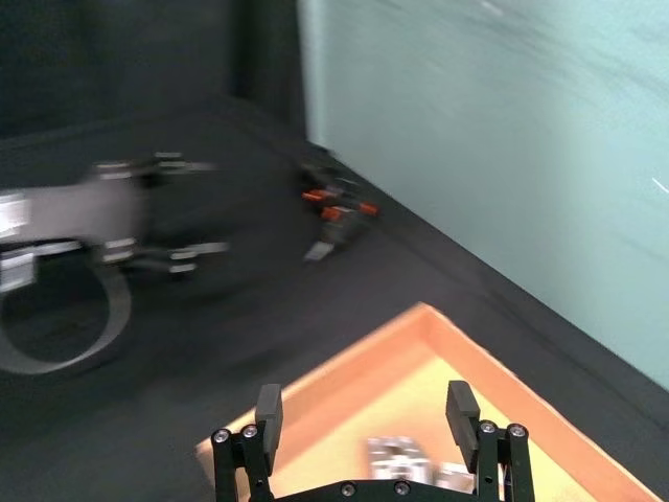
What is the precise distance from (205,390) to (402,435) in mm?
152

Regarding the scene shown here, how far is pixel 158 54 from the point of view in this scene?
2.368ft

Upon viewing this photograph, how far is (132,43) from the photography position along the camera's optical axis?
690 mm

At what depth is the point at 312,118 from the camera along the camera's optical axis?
1.045m

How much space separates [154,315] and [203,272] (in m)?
0.064

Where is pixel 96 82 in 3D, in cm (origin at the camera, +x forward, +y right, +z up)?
(69.0, -40.1, 28.7)

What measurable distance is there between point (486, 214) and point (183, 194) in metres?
0.533

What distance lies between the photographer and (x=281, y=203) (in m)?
0.503

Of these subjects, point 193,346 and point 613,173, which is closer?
point 193,346

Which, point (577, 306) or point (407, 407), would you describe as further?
point (577, 306)

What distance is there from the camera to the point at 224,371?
0.328 m

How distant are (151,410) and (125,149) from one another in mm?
412

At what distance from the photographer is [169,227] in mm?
457

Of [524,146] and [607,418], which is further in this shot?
[524,146]

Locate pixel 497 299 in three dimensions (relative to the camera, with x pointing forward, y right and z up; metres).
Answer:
(0.406, 0.161, -0.047)

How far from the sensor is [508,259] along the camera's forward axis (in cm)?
75.7

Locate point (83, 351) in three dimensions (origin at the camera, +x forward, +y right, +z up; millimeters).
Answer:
(332, -204, -81)

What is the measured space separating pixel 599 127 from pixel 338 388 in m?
0.508

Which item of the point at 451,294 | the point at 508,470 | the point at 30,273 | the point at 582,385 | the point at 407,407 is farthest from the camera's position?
the point at 451,294

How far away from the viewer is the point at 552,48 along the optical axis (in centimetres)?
56.6

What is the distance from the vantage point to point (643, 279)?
578mm

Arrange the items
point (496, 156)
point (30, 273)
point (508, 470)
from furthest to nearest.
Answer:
point (496, 156) → point (30, 273) → point (508, 470)

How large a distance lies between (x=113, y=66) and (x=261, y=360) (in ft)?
2.038
